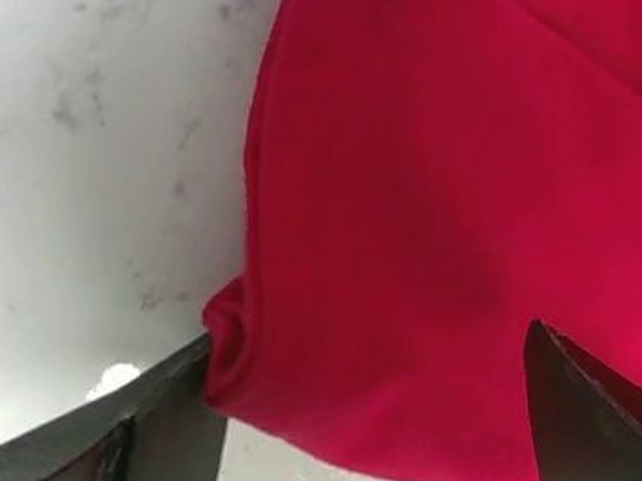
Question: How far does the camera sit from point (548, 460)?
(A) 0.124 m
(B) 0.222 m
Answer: (A)

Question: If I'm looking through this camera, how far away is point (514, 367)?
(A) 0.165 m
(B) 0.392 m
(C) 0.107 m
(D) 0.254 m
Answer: (A)

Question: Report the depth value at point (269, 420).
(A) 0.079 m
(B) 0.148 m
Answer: (B)

